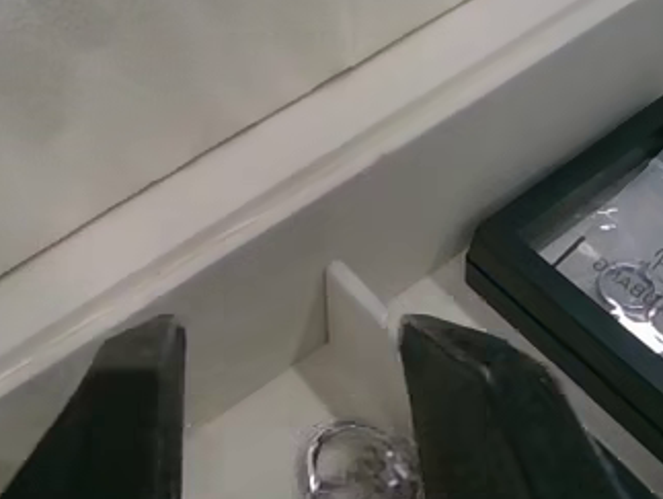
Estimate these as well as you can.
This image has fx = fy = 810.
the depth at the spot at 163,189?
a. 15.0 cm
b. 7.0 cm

a.

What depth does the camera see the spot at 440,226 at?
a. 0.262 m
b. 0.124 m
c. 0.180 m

c.

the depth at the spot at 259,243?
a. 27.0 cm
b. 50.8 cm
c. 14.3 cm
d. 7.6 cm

c.

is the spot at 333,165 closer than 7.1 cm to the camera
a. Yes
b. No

b.

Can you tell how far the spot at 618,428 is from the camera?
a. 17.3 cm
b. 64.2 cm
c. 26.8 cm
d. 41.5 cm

a.

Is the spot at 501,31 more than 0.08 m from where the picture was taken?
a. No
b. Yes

b.

